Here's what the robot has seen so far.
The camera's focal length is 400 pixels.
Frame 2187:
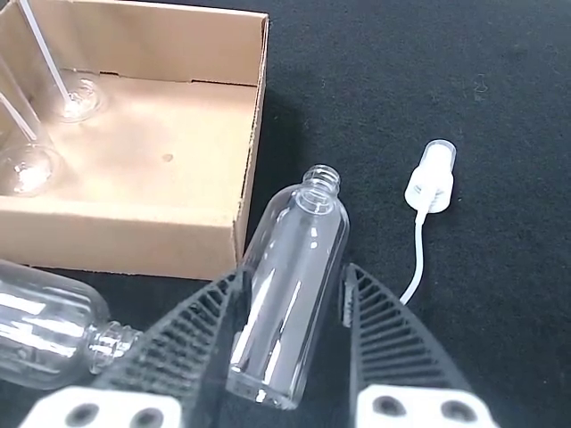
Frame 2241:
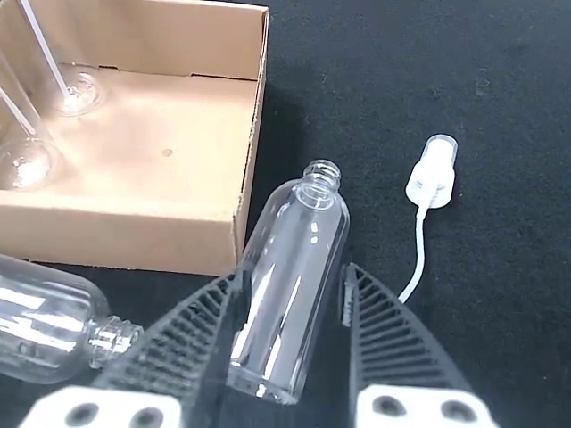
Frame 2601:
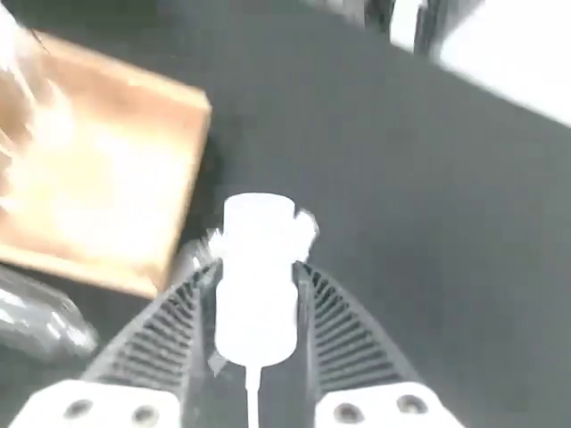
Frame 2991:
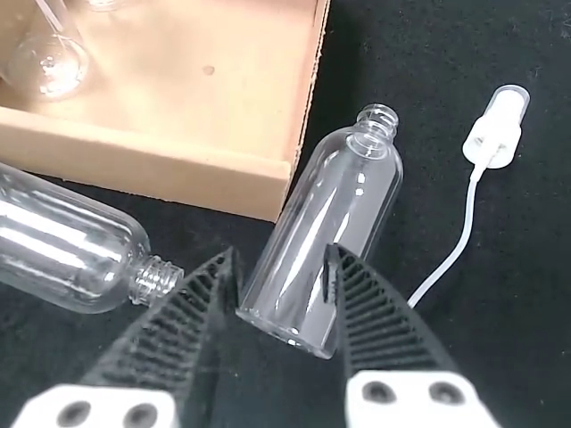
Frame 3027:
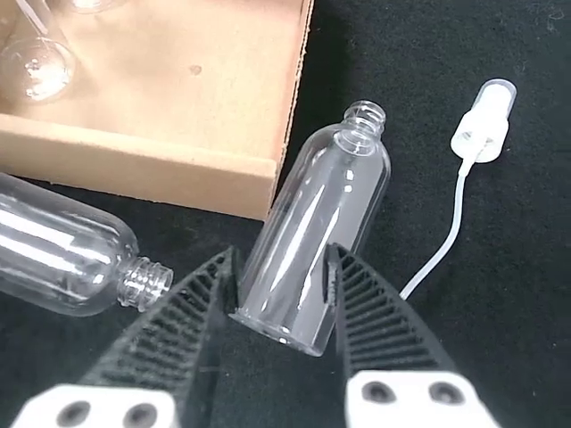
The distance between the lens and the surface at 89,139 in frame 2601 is 35 centimeters.
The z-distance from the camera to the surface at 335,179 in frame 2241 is 20 centimeters.
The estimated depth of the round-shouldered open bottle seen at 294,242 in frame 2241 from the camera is 17 centimeters.
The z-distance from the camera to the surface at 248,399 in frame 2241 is 17 centimeters.
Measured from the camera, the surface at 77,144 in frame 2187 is 24 centimeters away.
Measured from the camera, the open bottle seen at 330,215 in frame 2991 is 16 centimeters away.
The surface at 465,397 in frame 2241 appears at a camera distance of 8 centimeters.
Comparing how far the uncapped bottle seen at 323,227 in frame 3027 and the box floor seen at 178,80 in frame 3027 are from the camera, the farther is the box floor.
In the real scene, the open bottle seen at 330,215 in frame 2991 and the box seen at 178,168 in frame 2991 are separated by 6 centimeters, point to point.
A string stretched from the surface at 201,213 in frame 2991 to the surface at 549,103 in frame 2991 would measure 20 centimeters.
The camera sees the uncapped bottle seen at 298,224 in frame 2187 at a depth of 18 centimeters.
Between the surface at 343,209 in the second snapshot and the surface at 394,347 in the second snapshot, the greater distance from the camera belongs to the surface at 343,209 in the second snapshot.
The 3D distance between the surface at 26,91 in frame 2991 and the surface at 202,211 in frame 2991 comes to 11 centimeters.
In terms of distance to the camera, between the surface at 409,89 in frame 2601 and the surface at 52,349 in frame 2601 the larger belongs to the surface at 409,89 in frame 2601.
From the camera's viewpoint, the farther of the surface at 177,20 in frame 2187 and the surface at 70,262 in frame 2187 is the surface at 177,20 in frame 2187.
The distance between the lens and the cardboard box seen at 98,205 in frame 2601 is 34 centimeters.
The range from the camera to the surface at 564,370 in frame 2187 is 18 centimeters.
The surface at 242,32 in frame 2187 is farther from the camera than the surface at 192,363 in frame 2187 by 15 centimeters.
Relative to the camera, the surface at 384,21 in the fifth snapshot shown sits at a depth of 24 centimeters.
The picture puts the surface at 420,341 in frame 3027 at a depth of 9 centimeters.
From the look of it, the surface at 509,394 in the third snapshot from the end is 38 centimeters from the camera.
